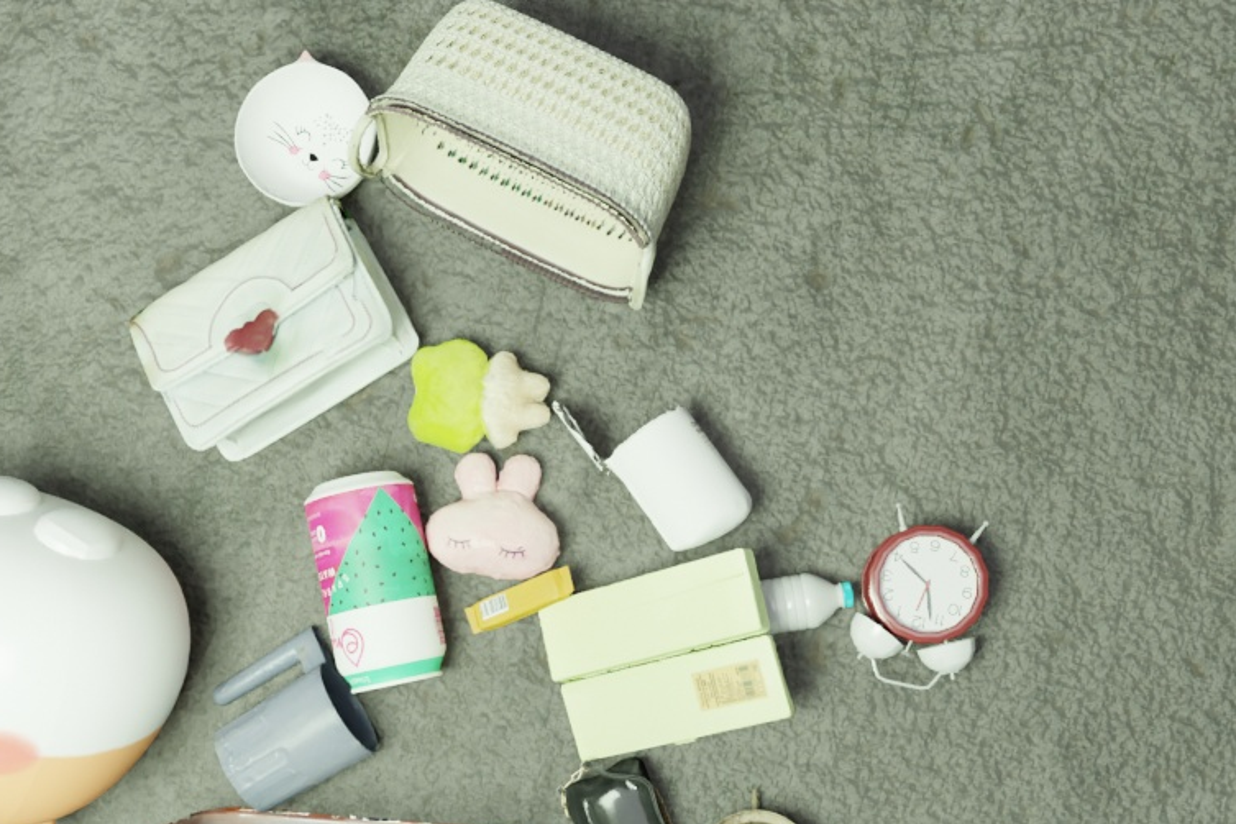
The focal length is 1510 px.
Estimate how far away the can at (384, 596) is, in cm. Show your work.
Endpoints: (353, 475), (394, 686)
Actual size ≈ 17.2 cm
Apparent size = √((394 - 353)² + (686 - 475)²) = 215 px
Depth = focal length × actual size / apparent size = 1510 × 17.2 / 215 = 120.8 cm
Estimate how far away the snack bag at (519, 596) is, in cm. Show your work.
Endpoints: (468, 622), (572, 578)
Actual size ≈ 9.1 cm
Apparent size = √((572 - 468)² + (622 - 578)²) = 113 px
Depth = focal length × actual size / apparent size = 1510 × 9.1 / 113 = 121.6 cm
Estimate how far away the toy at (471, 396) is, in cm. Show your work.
Endpoints: (407, 414), (552, 414)
Actual size ≈ 11.6 cm
Apparent size = 552 - 407 = 145 px
Depth = focal length × actual size / apparent size = 1510 × 11.6 / 145 = 120.8 cm
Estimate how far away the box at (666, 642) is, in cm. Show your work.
Endpoints: (552, 679), (770, 623)
Actual size ≈ 17.5 cm
Apparent size = √((770 - 552)² + (679 - 623)²) = 225 px
Depth = focal length × actual size / apparent size = 1510 × 17.5 / 225 = 117.4 cm
